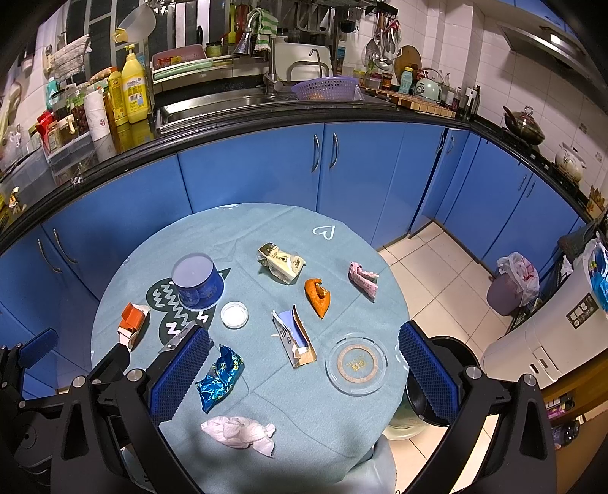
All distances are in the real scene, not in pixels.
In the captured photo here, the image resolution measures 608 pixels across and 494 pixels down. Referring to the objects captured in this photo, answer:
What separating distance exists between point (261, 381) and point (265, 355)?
0.038 metres

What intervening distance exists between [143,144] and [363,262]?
50.2cm

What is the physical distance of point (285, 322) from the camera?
1.048 feet

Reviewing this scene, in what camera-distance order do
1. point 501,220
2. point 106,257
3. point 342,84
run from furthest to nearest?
1. point 501,220
2. point 342,84
3. point 106,257

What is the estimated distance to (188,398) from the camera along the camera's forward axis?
241 millimetres

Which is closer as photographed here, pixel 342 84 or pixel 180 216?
pixel 180 216

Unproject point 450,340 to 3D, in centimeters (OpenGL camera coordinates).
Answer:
(35.8, -20.0, -46.1)

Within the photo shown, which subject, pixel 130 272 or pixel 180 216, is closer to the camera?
pixel 130 272

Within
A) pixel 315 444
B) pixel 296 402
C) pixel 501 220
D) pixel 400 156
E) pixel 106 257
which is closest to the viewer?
pixel 315 444

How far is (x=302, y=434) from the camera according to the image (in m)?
0.224

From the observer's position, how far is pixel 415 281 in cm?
116.2

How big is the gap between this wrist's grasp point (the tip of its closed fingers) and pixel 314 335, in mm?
206

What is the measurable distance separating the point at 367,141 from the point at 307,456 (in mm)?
788

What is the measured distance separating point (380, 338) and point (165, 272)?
1.269ft

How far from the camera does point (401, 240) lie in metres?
1.374

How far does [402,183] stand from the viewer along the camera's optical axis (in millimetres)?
945

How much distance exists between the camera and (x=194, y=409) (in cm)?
23.3

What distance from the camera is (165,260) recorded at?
403mm

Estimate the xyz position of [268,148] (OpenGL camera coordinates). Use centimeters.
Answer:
(-8.4, 26.2, -51.2)

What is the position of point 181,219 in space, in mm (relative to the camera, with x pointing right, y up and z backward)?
(-287, 91, -493)

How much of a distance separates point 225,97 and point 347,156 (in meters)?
0.557

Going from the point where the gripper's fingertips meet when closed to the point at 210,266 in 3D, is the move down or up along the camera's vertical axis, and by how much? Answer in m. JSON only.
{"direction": "up", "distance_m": 0.023}

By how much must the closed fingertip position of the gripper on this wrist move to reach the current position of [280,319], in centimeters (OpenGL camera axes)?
(-3.2, -4.6, -17.9)

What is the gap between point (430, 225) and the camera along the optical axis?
150.1 centimetres

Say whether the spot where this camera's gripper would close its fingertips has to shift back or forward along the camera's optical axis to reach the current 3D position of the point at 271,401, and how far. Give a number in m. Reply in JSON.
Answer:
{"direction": "forward", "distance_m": 0.123}

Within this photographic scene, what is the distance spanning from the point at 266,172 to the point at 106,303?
47.7cm
